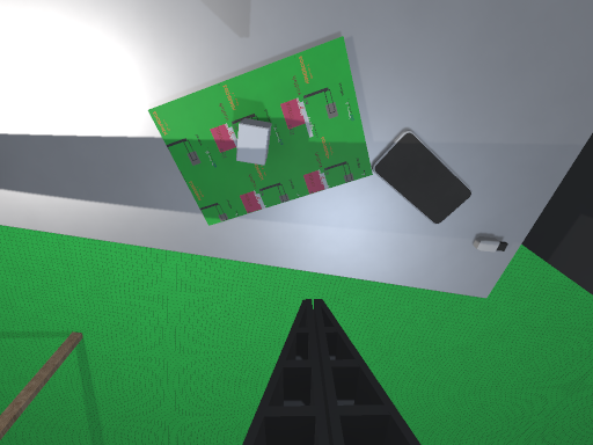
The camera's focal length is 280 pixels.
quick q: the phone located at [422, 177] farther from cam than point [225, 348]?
no

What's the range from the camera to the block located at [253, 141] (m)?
The camera is separated from the block located at [253, 141] by 0.312 metres.

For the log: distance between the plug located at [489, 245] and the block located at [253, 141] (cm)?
Taking depth into account, the plug located at [489, 245] and the block located at [253, 141] are 37.9 centimetres apart.

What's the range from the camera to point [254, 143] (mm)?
The range from the camera to point [254, 143] is 312 millimetres.

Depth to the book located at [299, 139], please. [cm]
Along the camera's viewing axis, the book located at [299, 139] is 35.7 centimetres out.

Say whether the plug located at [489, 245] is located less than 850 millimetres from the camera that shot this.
yes

